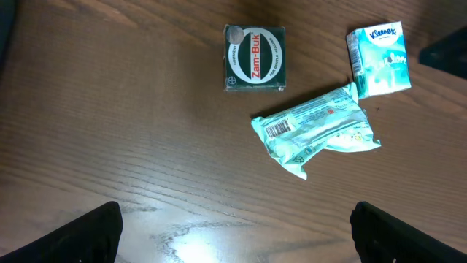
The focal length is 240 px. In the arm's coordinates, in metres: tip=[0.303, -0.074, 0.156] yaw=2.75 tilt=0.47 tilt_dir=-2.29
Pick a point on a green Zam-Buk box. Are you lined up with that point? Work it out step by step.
Green Zam-Buk box: pixel (255, 43)
Where the gripper would land: (209, 161)
Error right in the image: about 0.044 m
Error up in the image: about 0.121 m
Image right, in the arm's axes = (cos(yaw), sin(yaw)) = (cos(2.75), sin(2.75)) = (-0.924, 0.382)
Image up, in the arm's axes = (-sin(yaw), cos(yaw)) = (-0.382, -0.924)
Move = error right * image right + error up * image up = 0.044 * (-0.924, 0.382) + 0.121 * (-0.382, -0.924) = (-0.087, -0.095) m
Goal = tip + move = (0.303, -0.074) + (-0.087, -0.095) = (0.216, -0.169) m
Distance to move = sqrt((-0.087)^2 + (-0.095)^2) = 0.129 m
Lined up (within 0.02 m)? 0.129 >= 0.02, so no
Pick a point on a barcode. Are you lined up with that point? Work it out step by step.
Barcode: pixel (279, 128)
Where the gripper would land: (209, 161)
Error right in the image: about 0.070 m
Error up in the image: about 0.037 m
Image right, in the arm's axes = (cos(yaw), sin(yaw)) = (cos(2.75), sin(2.75)) = (-0.924, 0.382)
Image up, in the arm's axes = (-sin(yaw), cos(yaw)) = (-0.382, -0.924)
Move = error right * image right + error up * image up = 0.070 * (-0.924, 0.382) + 0.037 * (-0.382, -0.924) = (-0.079, -0.007) m
Goal = tip + move = (0.303, -0.074) + (-0.079, -0.007) = (0.224, -0.081) m
Distance to move = sqrt((-0.079)^2 + (-0.007)^2) = 0.079 m
Lined up (within 0.02 m)? 0.079 >= 0.02, so no
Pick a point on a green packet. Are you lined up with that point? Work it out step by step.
Green packet: pixel (325, 123)
Where the gripper would land: (209, 161)
Error right in the image: about 0.115 m
Error up in the image: about 0.041 m
Image right, in the arm's axes = (cos(yaw), sin(yaw)) = (cos(2.75), sin(2.75)) = (-0.924, 0.382)
Image up, in the arm's axes = (-sin(yaw), cos(yaw)) = (-0.382, -0.924)
Move = error right * image right + error up * image up = 0.115 * (-0.924, 0.382) + 0.041 * (-0.382, -0.924) = (-0.122, 0.006) m
Goal = tip + move = (0.303, -0.074) + (-0.122, 0.006) = (0.181, -0.068) m
Distance to move = sqrt((-0.122)^2 + 0.006^2) = 0.122 m
Lined up (within 0.02 m)? 0.122 >= 0.02, so no
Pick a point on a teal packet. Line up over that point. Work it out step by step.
Teal packet: pixel (375, 42)
Where the gripper would land: (209, 161)
Error right in the image: about 0.178 m
Error up in the image: about 0.131 m
Image right, in the arm's axes = (cos(yaw), sin(yaw)) = (cos(2.75), sin(2.75)) = (-0.924, 0.382)
Image up, in the arm's axes = (-sin(yaw), cos(yaw)) = (-0.382, -0.924)
Move = error right * image right + error up * image up = 0.178 * (-0.924, 0.382) + 0.131 * (-0.382, -0.924) = (-0.215, -0.053) m
Goal = tip + move = (0.303, -0.074) + (-0.215, -0.053) = (0.088, -0.127) m
Distance to move = sqrt((-0.215)^2 + (-0.053)^2) = 0.221 m
Lined up already (within 0.02 m)? 0.221 >= 0.02, so no
